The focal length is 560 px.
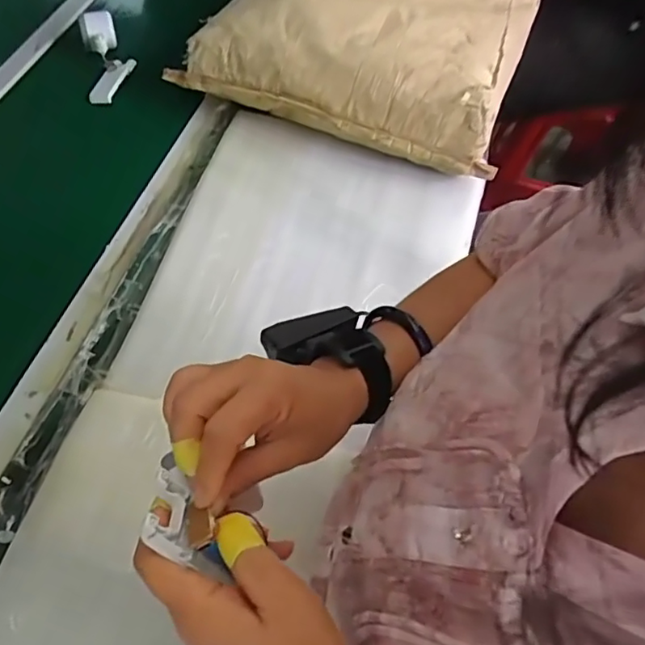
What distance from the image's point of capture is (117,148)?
96.5 centimetres

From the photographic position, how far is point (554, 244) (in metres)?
0.29

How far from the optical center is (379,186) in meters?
0.82

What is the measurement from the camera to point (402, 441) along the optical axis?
325mm

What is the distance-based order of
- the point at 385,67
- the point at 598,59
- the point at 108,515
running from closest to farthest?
the point at 108,515 < the point at 385,67 < the point at 598,59

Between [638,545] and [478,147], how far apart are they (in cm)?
64.7

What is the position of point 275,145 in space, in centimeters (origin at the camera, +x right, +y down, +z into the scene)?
(-7.2, -26.5, 82.3)

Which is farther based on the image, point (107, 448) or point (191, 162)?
point (191, 162)

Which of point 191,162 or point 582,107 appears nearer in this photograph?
point 191,162

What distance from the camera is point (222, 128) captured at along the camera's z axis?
0.82 m

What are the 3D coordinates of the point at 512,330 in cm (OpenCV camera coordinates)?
(9.5, 0.3, 29.8)

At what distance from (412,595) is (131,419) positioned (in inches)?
15.64

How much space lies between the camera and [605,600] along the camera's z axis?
0.710 feet

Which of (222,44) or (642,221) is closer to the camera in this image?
(642,221)

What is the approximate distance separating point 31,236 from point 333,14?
0.72m

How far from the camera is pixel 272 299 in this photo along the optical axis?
2.403 feet

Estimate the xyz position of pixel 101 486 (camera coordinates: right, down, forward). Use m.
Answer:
(-0.227, 0.168, 0.559)

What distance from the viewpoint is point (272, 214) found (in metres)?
0.78

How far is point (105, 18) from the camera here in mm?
855

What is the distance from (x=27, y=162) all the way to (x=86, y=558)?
2.508 feet

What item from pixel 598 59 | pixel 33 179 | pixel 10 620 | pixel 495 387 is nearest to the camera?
pixel 495 387

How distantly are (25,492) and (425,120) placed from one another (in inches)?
26.20

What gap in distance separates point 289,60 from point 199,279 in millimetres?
329
